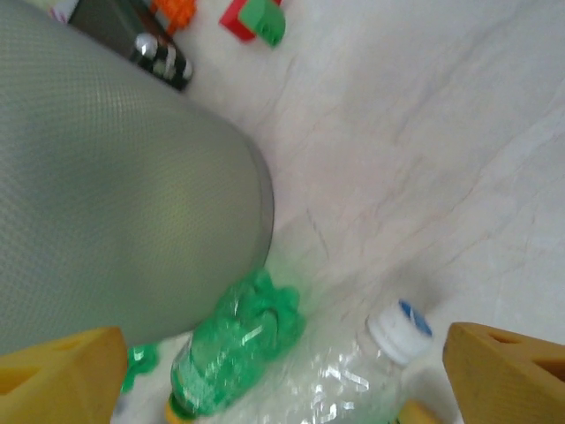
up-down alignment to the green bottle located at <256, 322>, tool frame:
8.7 cm down
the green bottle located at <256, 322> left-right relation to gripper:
left
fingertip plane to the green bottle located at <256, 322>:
9.9 cm
